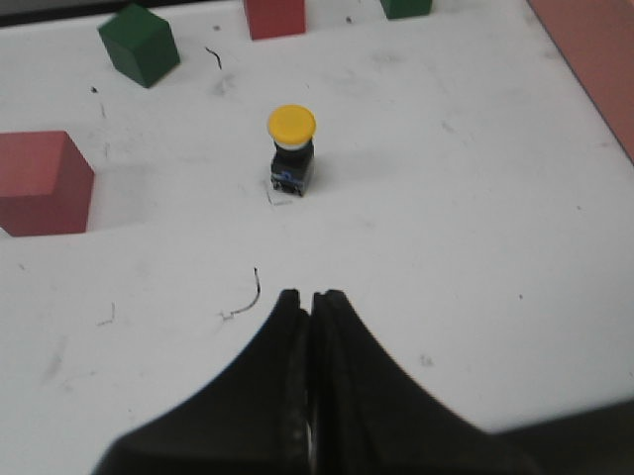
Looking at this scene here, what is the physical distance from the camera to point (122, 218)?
418 millimetres

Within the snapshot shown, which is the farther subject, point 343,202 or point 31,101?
point 31,101

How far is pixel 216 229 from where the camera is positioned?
41.3cm

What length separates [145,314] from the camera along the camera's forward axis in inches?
14.80

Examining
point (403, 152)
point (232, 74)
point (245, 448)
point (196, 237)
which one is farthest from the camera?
point (232, 74)

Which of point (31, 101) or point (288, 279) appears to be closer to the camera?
point (288, 279)

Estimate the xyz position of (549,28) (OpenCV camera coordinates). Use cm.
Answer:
(25.0, -20.2, 52.9)

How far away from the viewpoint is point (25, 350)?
0.362 meters

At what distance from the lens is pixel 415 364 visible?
358mm

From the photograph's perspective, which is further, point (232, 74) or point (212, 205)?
point (232, 74)

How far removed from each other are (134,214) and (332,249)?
17.3cm

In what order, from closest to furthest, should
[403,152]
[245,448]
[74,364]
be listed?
[245,448] → [74,364] → [403,152]

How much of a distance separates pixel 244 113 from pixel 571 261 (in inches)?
12.65

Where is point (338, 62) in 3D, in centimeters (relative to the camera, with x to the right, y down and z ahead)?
(2.2, -16.1, 51.2)

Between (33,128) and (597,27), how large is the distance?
53.7 cm

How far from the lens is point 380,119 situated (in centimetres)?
47.6

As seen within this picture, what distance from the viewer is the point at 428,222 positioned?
0.419m

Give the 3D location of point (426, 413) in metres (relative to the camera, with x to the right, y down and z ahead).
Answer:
(0.015, 0.028, 0.069)

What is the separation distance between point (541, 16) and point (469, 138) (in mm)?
191

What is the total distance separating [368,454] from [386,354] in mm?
31

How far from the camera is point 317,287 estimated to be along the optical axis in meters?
0.388

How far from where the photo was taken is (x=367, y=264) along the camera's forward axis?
399 millimetres

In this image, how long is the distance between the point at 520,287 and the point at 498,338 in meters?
0.049
